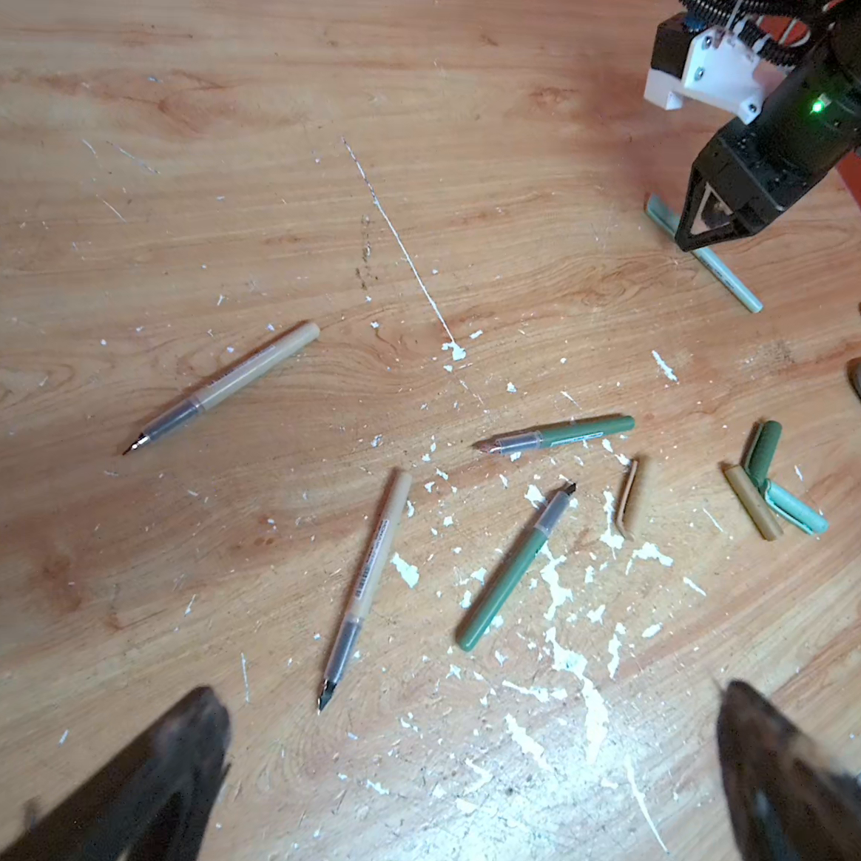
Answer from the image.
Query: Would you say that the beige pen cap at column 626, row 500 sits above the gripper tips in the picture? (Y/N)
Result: Y
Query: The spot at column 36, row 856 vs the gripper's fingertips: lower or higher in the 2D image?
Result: lower
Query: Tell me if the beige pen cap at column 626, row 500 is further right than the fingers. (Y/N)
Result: Y
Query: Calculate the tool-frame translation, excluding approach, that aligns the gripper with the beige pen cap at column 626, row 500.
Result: 116mm to the right, 109mm down
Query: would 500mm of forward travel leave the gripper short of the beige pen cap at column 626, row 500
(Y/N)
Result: N
